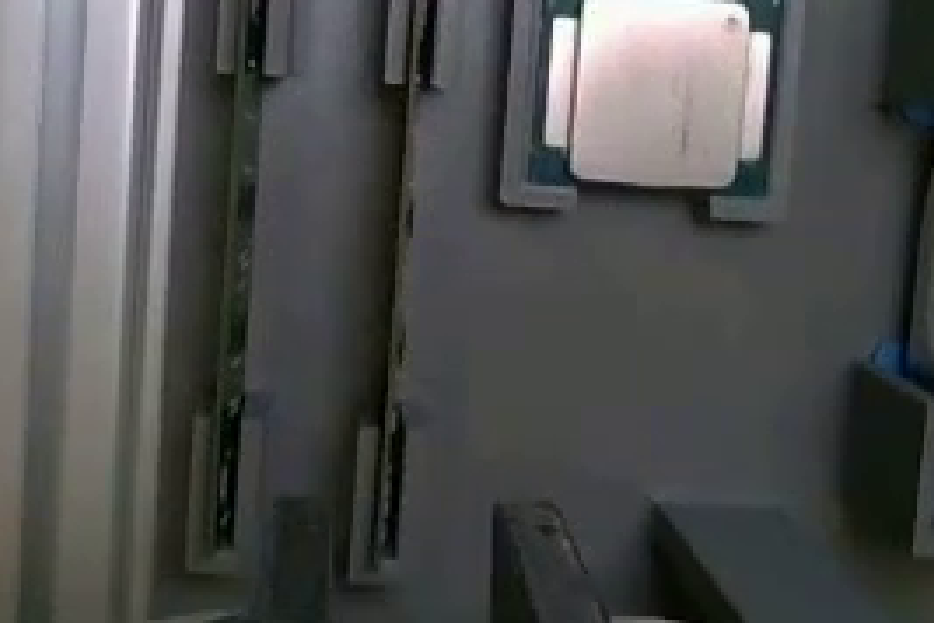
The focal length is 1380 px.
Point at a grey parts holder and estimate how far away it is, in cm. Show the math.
Location: (617, 355)
Endpoints: (173, 266), (902, 316)
Span in pixels = sqrt((902 - 173)^2 + (316 - 266)^2) = 731 px
Real span ≈ 17.1 cm
Depth = focal length * real span / span in pixels = 1380 * 17.1 / 731 = 32.3 cm
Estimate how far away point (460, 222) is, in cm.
31.9
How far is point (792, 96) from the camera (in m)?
0.306
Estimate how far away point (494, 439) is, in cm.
32.2
